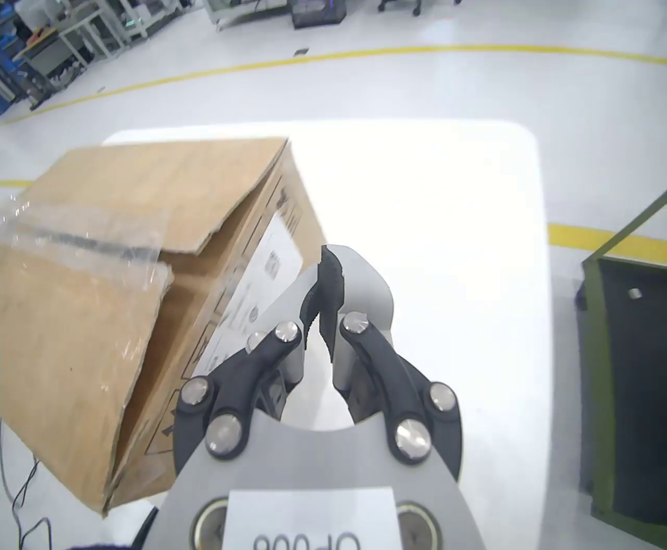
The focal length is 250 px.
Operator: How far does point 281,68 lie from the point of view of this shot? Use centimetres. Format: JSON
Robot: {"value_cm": 190.8}
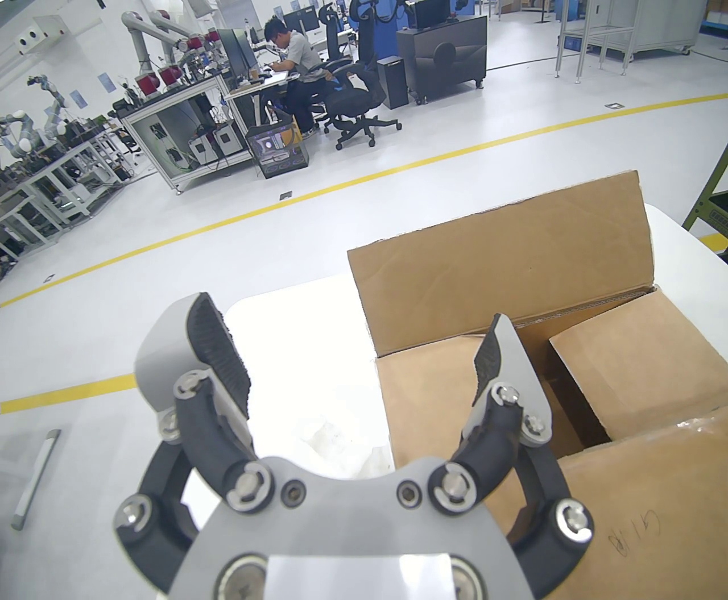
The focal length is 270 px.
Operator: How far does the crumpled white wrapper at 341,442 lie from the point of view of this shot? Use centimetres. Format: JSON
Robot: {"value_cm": 40.4}
